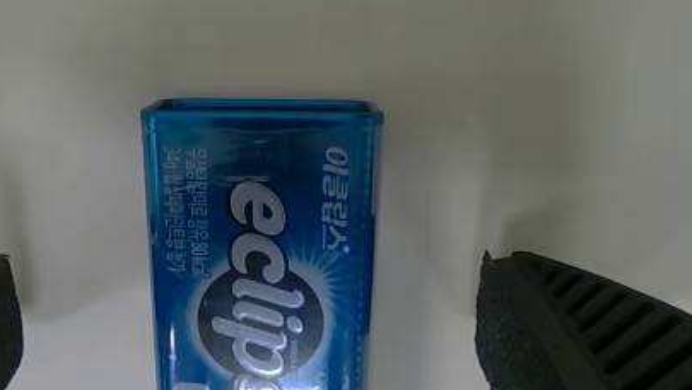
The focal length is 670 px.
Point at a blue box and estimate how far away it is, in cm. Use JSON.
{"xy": [263, 192], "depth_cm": 10.9}
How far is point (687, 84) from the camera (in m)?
0.120
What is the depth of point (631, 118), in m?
0.122
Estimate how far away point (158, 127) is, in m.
0.106
